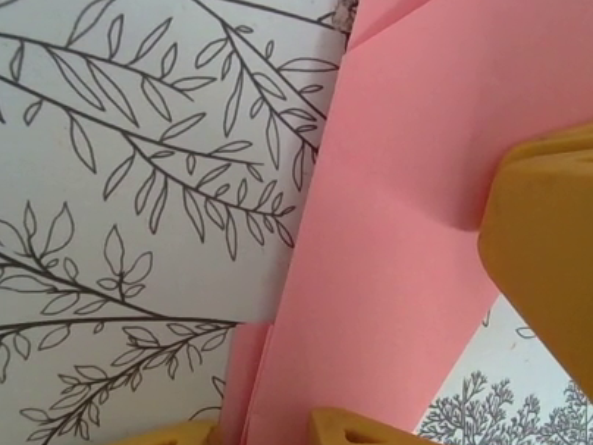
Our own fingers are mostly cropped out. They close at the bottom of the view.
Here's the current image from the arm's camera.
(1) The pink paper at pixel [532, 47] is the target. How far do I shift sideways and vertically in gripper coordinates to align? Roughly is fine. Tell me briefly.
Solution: Shift 4 centimeters to the right and 6 centimeters up.
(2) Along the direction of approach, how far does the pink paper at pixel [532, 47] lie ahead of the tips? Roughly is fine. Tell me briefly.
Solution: 3 centimeters from the fingertips.
